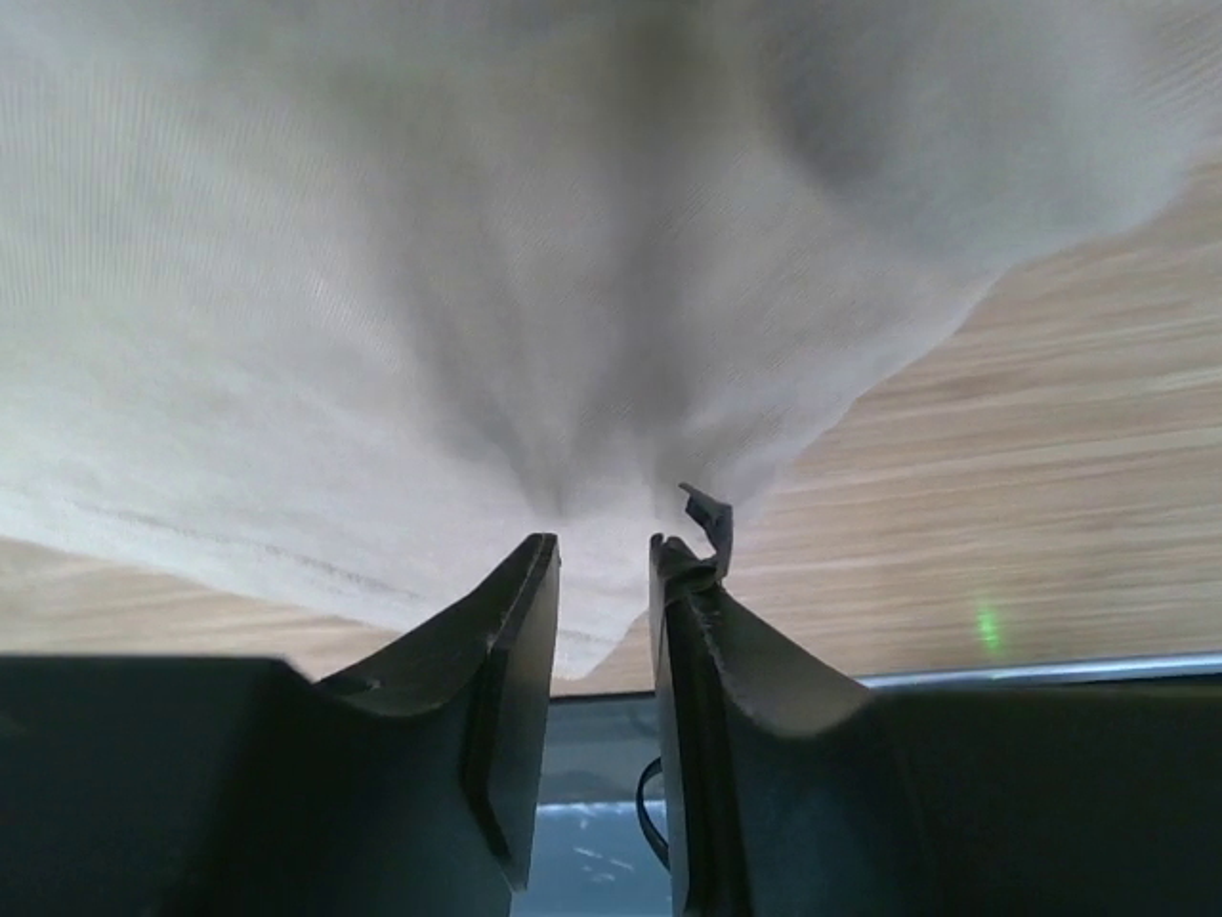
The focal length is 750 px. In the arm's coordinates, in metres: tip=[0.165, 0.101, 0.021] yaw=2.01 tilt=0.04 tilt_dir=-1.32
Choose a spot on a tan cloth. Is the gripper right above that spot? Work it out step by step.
Tan cloth: at (388, 287)
Going straight down, the gripper lands at: (603, 499)
Offset right in the picture: about -0.033 m
Offset up in the picture: about 0.054 m
Picture right, in the arm's axes = (cos(yaw), sin(yaw)) = (cos(2.01), sin(2.01)) = (-0.425, 0.905)
Picture up, in the arm's axes = (-sin(yaw), cos(yaw)) = (-0.905, -0.425)
Move = offset right * picture right + offset up * picture up = -0.033 * (-0.425, 0.905) + 0.054 * (-0.905, -0.425) = (-0.035, -0.053) m
Target = tip + move = (0.165, 0.101) + (-0.035, -0.053) = (0.130, 0.048) m
Distance to move = sqrt((-0.035)^2 + (-0.053)^2) = 0.064 m
Lined up (within 0.02 m)? 0.064 >= 0.02, so no
